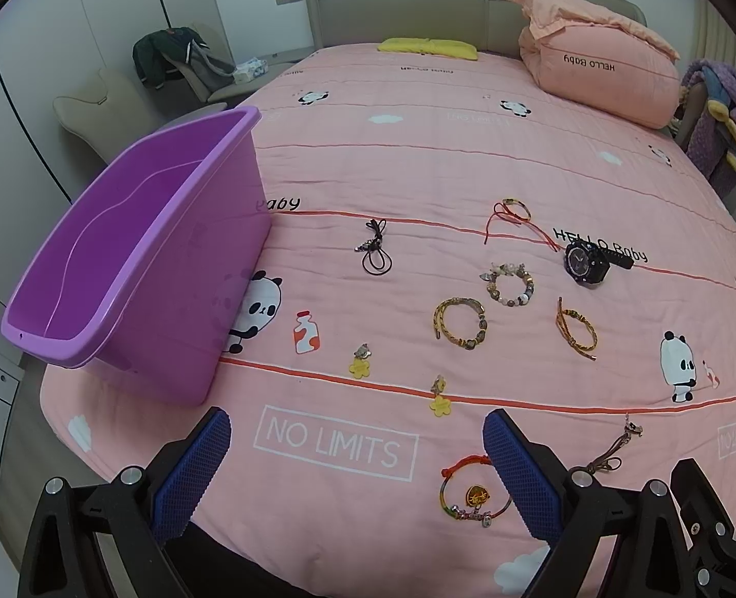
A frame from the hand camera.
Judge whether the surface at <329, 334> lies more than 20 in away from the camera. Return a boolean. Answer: False
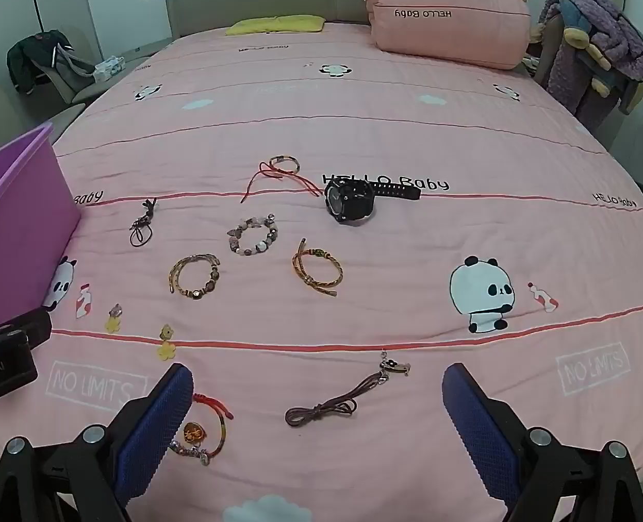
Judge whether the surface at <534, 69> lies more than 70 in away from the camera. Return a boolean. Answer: False
